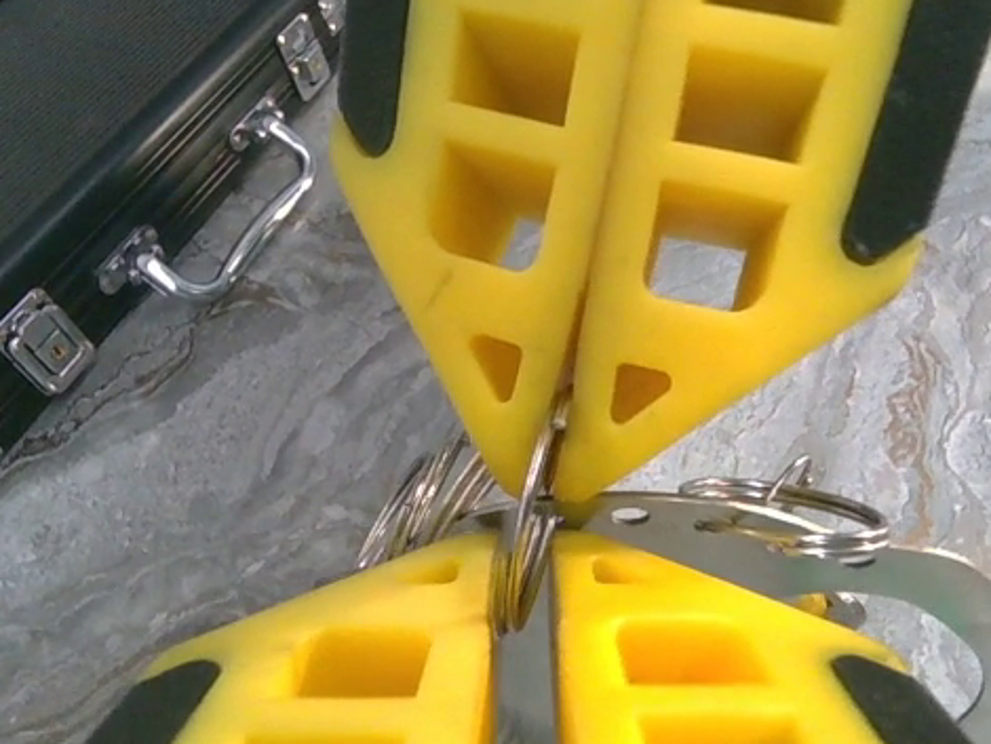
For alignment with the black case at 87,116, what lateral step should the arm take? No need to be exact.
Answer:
8 in to the left, approximately.
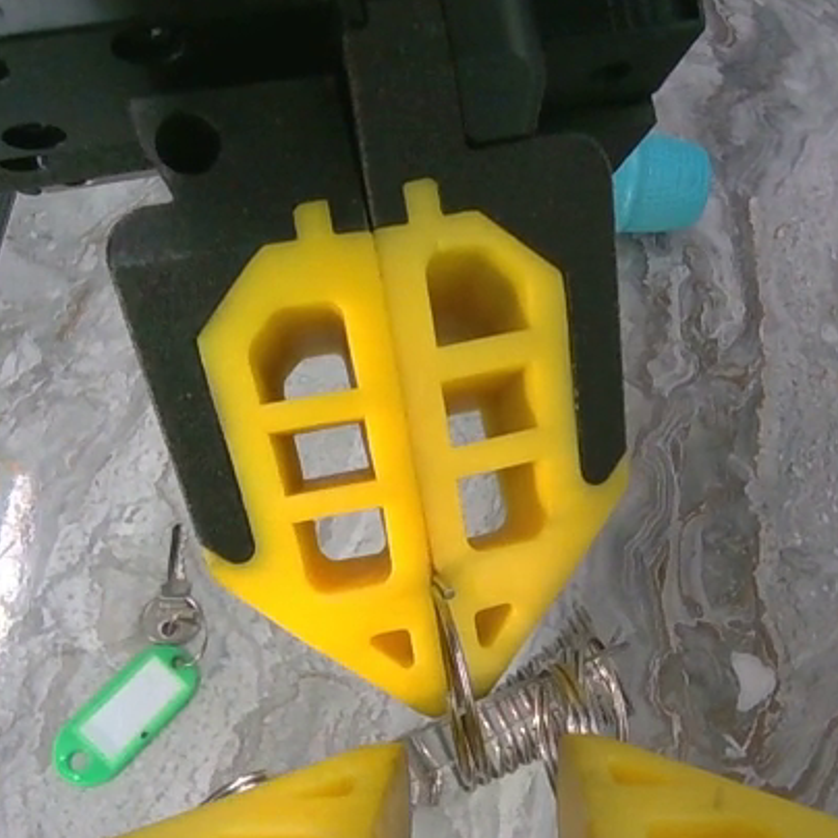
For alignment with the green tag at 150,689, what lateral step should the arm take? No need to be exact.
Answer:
4 in to the left, approximately.
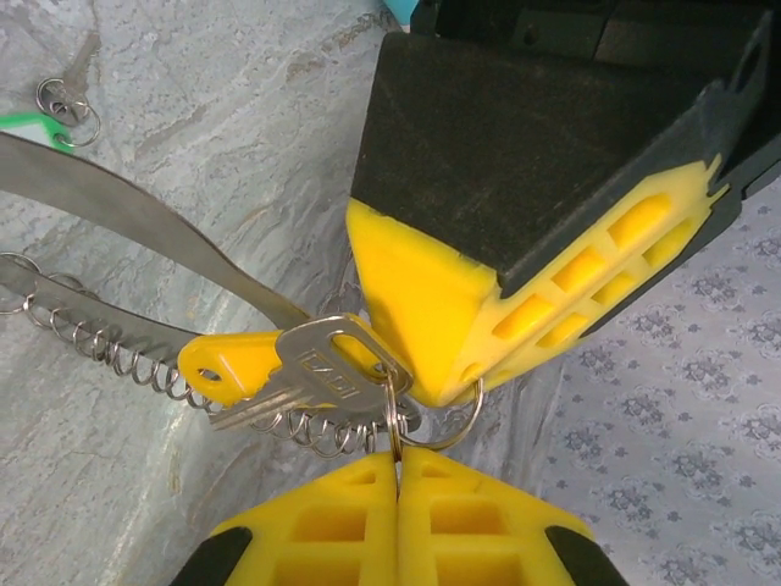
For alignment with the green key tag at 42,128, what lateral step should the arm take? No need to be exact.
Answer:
5 in to the left, approximately.
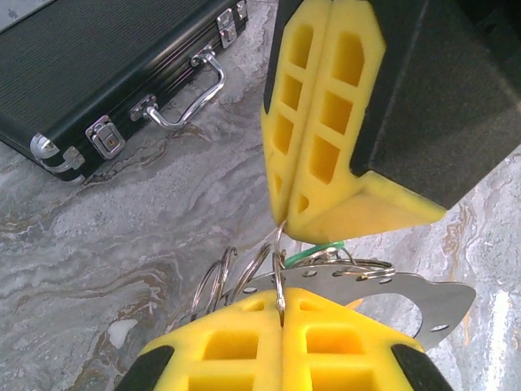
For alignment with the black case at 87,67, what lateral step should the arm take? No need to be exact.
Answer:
7 in to the left, approximately.
